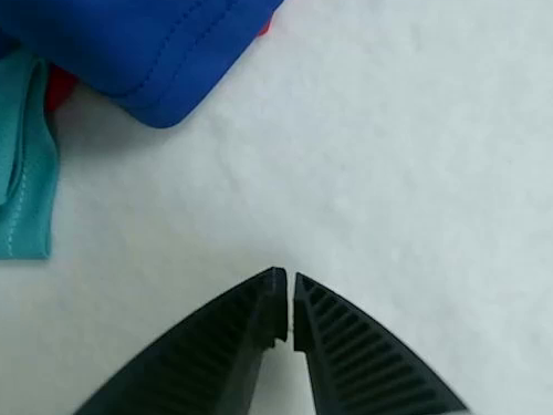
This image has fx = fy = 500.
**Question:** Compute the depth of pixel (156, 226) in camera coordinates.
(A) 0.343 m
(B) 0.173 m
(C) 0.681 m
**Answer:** B

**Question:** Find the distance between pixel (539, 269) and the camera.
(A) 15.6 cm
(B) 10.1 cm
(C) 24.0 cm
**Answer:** A

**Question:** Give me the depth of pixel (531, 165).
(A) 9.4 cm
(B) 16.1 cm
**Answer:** B

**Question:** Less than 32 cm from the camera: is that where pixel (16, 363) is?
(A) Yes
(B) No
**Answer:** A

